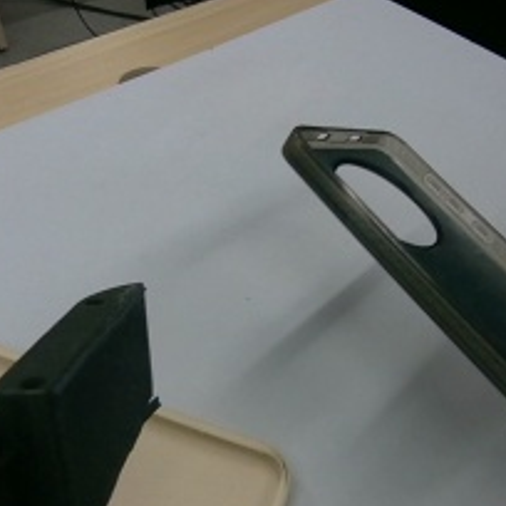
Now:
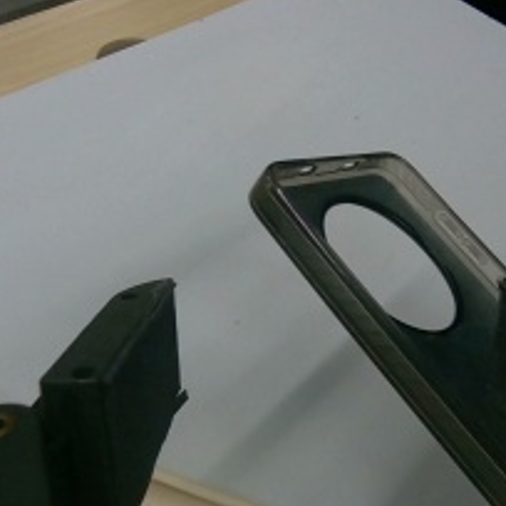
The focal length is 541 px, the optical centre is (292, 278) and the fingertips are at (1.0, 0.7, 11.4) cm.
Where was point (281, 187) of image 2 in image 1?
[308, 144]
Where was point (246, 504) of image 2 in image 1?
[256, 443]
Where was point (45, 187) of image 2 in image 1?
[77, 187]
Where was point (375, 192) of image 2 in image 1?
[376, 160]
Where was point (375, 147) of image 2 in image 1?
[375, 127]
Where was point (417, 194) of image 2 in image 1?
[410, 163]
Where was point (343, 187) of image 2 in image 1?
[351, 154]
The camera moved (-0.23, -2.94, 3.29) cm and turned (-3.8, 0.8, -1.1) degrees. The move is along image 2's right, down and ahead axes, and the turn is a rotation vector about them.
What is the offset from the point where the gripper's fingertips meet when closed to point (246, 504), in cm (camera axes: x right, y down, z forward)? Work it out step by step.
In image 1: (256, 443)
Lens distortion: small
With the camera's turn undone = (256, 443) rotated by (3.8, -0.8, 1.1) degrees = (246, 404)
Shift in y = 404 - 504 = -100 px
Pixels from centre = 404 - 278 = 126 px
Depth = (focal length * move down - pixels from centre * move ahead) / shift = (541 * (-2.94) - 126 * 3.29) / (-100) = (-1590.54 - 414.54) / (-100) = -2005.08 / (-100) = 20.1 cm
Right of the camera = (x - centre x) * depth / focal length = (246 - 292) * 20.1 / 541 = -1.7 cm
Down from the camera = (y - centre y) * depth / focal length = (504 - 278) * 20.1 / 541 = 8.4 cm
Offset = (right, down, depth) - fingertips = (-1.7, 8.4, 20.1) - (1.0, 0.7, 11.4) = (-2.7, 7.7, 8.7) cm
Between the fingers? no
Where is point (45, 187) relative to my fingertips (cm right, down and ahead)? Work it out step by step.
In image 1: (77, 187)
Lens distortion: small
With the camera's turn undone = (77, 187) rotated by (3.8, -0.8, 1.1) degrees = (67, 145)
Shift in y = 145 - 187 = -42 px
Pixels from centre = 145 - 278 = -133 px
Depth = (focal length * move down - pixels from centre * move ahead) / shift = (541 * (-2.94) - (-133) * 3.29) / (-42) = (-1590.54 - (-437.57)) / (-42) = -1152.97 / (-42) = 27.5 cm
Right of the camera = (x - centre x) * depth / focal length = (45 - 292) * 27.5 / 541 = -12.6 cm
Down from the camera = (y - centre y) * depth / focal length = (187 - 278) * 27.5 / 541 = -4.6 cm
Offset = (right, down, depth) - fingertips = (-12.6, -4.6, 27.5) - (1.0, 0.7, 11.4) = (-13.6, -5.3, 16.1) cm
Between the fingers? no
